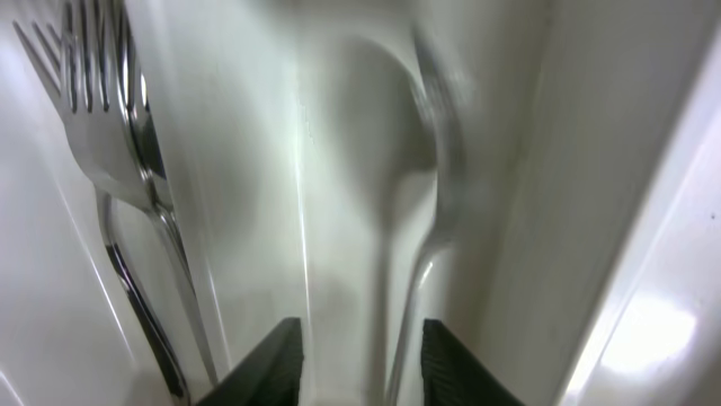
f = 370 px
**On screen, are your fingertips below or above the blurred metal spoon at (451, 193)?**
below

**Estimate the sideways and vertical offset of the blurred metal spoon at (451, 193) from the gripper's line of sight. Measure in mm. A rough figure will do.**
right by 33 millimeters and up by 20 millimeters

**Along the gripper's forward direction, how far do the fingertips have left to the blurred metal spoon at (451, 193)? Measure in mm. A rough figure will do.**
46 millimeters

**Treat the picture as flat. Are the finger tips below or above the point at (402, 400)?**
above

